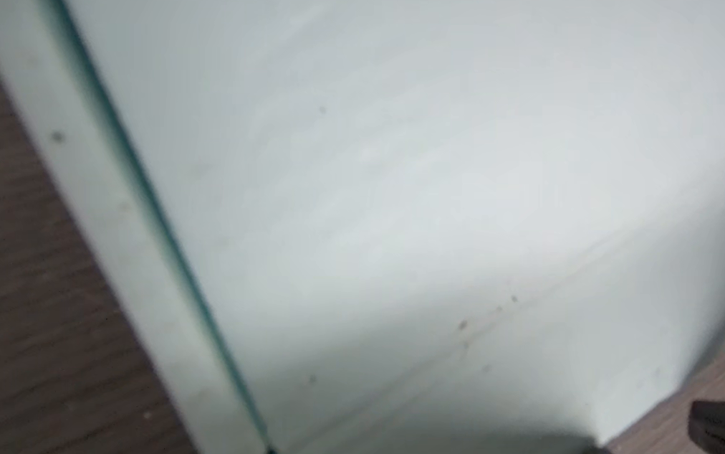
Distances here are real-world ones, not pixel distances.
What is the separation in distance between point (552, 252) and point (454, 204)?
1.9 centimetres

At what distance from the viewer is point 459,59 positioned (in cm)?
6.3

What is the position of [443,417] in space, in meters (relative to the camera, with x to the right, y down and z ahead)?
(0.013, 0.026, 0.072)

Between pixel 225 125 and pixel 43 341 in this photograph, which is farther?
pixel 43 341

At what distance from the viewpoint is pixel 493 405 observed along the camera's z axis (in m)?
0.075

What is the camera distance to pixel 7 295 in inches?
3.58

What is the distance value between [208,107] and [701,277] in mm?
90

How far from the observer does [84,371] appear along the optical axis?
0.314 feet

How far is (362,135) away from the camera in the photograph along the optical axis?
0.199 ft

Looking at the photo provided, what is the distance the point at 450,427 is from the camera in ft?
0.240

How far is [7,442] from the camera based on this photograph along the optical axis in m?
0.094

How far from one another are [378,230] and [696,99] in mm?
62

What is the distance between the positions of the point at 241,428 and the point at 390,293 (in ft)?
0.079

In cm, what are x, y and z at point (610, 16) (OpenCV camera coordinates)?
(3.8, -3.1, 6.9)

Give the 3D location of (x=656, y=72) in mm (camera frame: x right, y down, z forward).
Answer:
(49, -24, 73)

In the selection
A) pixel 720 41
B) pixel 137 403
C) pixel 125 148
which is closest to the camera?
pixel 125 148

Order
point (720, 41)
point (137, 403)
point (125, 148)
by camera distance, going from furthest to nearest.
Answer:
point (137, 403) > point (720, 41) > point (125, 148)

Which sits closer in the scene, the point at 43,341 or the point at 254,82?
the point at 254,82

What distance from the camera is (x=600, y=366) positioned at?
0.081 m

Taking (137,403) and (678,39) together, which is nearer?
(678,39)

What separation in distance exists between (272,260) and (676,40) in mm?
73

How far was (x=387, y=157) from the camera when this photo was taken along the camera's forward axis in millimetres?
62

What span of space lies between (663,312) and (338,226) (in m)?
0.065
